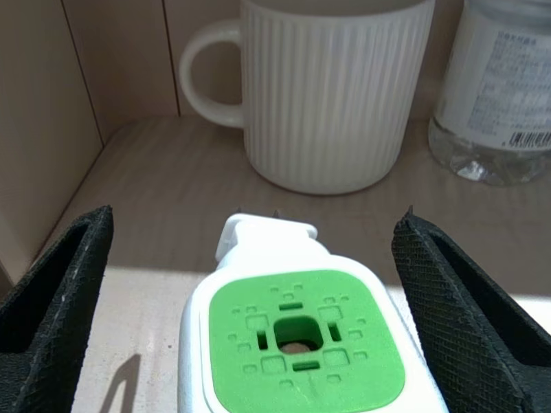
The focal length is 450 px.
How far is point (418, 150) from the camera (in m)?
0.272
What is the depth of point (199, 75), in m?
0.256
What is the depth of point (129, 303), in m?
0.202
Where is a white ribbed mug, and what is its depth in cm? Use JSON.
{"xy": [331, 38], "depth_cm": 19.1}
